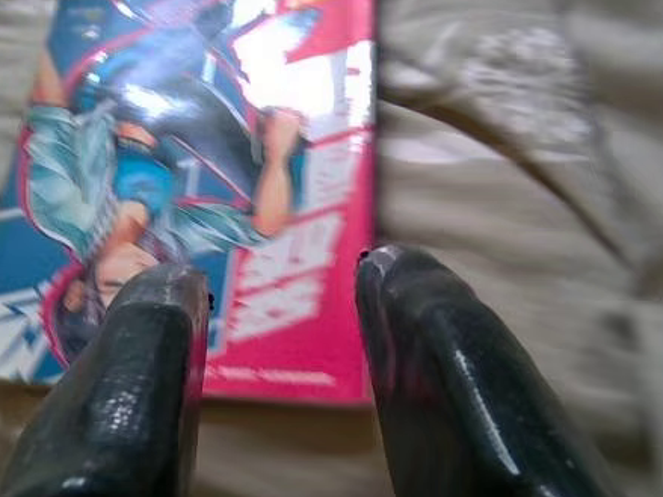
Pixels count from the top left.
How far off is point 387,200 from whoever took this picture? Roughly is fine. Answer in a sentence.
The distance from the camera to point 387,200 comes out to 241 millimeters.

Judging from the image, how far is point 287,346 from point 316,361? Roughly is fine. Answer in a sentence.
From point 287,346 to point 316,361 it is 12 millimeters.

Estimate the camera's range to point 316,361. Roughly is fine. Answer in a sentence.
Point 316,361 has a depth from the camera of 209 millimeters.

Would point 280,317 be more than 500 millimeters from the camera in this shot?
no

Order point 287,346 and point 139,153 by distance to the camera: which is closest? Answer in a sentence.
Between point 139,153 and point 287,346, the nearer to the camera turns out to be point 287,346.

